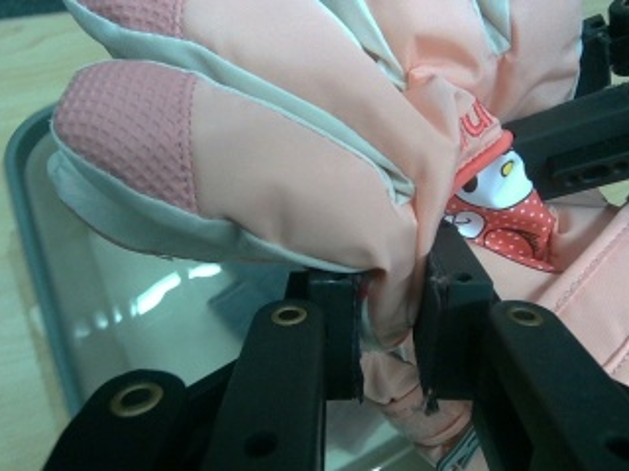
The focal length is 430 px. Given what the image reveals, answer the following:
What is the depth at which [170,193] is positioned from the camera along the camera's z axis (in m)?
0.069

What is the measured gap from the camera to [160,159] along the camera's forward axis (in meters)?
0.067

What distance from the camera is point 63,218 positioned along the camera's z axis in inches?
9.84

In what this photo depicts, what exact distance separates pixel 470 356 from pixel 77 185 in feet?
0.237

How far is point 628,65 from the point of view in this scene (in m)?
0.118

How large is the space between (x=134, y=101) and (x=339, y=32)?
0.036 meters

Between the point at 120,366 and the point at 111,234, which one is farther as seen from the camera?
the point at 120,366

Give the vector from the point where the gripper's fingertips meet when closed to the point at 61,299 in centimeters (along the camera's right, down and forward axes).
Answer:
(-13.2, 2.3, 8.9)

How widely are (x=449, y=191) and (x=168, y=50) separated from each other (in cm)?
5.5

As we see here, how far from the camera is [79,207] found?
7.6 cm

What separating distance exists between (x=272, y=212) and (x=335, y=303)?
2.1 cm

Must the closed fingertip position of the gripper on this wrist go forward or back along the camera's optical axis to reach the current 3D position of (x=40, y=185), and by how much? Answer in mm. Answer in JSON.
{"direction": "forward", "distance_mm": 115}

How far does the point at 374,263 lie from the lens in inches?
3.17

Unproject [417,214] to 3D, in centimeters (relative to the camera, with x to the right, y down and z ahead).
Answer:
(2.0, -0.4, 8.2)

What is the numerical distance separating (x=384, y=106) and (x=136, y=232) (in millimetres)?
50

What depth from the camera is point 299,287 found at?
0.279ft

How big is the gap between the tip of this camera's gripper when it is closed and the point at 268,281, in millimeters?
187

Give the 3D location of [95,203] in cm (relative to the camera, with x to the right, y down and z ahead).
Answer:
(-3.7, -0.6, 7.4)

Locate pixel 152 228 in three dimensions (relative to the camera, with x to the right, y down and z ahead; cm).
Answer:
(-2.8, -0.1, 7.6)

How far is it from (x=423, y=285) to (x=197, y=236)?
44mm

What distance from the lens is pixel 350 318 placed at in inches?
3.10

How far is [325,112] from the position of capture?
75 millimetres

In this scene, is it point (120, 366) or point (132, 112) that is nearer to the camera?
point (132, 112)

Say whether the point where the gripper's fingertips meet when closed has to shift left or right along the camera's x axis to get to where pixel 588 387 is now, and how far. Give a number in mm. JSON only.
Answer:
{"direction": "right", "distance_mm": 16}

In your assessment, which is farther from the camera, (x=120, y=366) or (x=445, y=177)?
(x=120, y=366)
